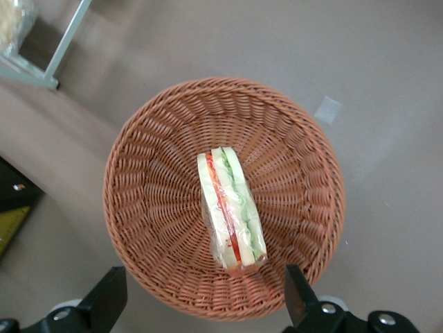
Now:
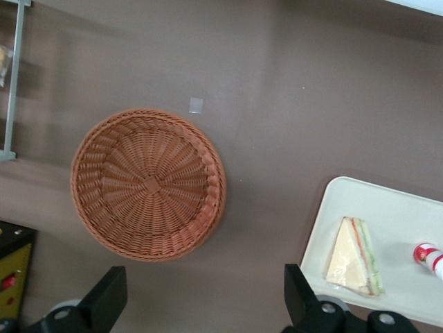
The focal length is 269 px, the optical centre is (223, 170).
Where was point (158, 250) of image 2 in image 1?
[191, 295]
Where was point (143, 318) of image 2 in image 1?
out of view
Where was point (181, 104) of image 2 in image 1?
[307, 101]
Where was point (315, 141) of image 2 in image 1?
out of view
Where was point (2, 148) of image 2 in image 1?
[43, 69]
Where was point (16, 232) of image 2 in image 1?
[15, 187]
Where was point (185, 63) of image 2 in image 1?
[339, 44]
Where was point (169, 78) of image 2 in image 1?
[306, 58]
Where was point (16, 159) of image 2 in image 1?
[57, 91]
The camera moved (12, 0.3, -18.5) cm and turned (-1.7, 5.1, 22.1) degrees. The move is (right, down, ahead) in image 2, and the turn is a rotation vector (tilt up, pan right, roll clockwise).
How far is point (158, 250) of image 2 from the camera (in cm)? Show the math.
Same point in image 1: (191, 295)
Lens distortion: small
With the camera's turn undone = (191, 295) rotated by (1.7, -5.1, -22.1) degrees = (215, 294)
Shift in x = 215 - 158 = 57 px
Pixels from centre = 215 - 223 = -8 px
Depth = (focal length * move right - pixels from centre * move ahead) / shift = (269 * 12 - (-8) * (-18.5)) / 57 = (3228 - 148) / 57 = 3080 / 57 = 54.0 cm
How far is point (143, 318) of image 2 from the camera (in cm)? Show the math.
Same point in image 1: out of view, so can't triangulate
Estimated depth: about 60.6 cm
